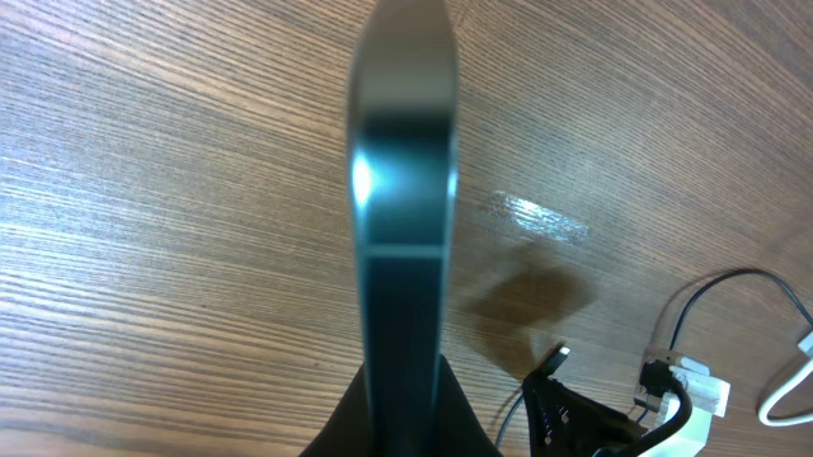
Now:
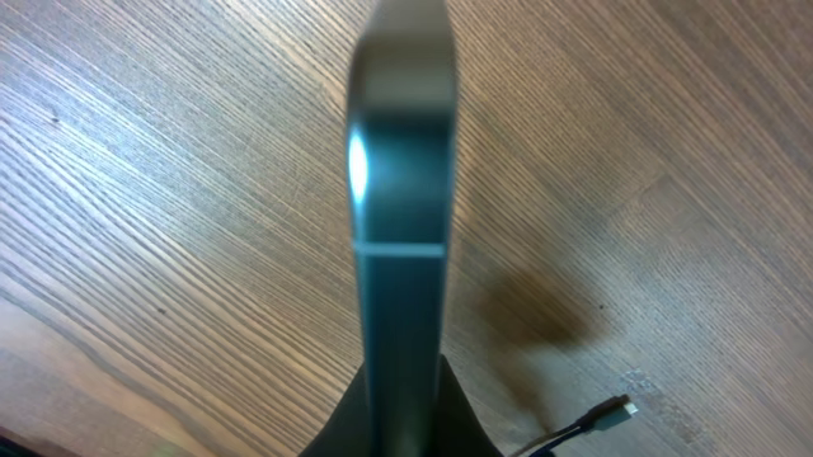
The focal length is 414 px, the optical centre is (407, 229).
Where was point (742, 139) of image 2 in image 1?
out of view
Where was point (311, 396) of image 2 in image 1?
[178, 353]
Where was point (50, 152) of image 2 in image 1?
out of view
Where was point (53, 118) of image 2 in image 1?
out of view
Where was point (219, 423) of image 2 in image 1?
[103, 419]
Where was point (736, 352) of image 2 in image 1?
[579, 133]
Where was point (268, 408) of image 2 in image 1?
[143, 382]
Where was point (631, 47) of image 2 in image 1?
out of view
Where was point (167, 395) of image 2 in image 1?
[24, 417]
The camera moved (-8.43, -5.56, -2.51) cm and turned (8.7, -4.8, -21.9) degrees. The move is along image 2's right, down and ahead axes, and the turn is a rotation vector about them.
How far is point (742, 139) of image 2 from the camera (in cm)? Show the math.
Same point in image 1: out of view, so can't triangulate
Depth ≈ 21.6 cm
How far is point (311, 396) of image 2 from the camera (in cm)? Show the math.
Same point in image 1: (178, 353)
Lens distortion: small
With the camera's turn undone = (178, 353) rotated by (-8.7, 4.8, 21.9) degrees = (172, 326)
Shift in x = 172 - 311 = -139 px
Pixels from centre = 172 - 407 = -235 px
Depth = (focal length × move right - pixels from centre × move ahead) / shift = (414 × (-8.43) - (-235) × (-2.51)) / (-139) = (-3490.02 - 589.85) / (-139) = -4079.87 / (-139) = 29.4 cm
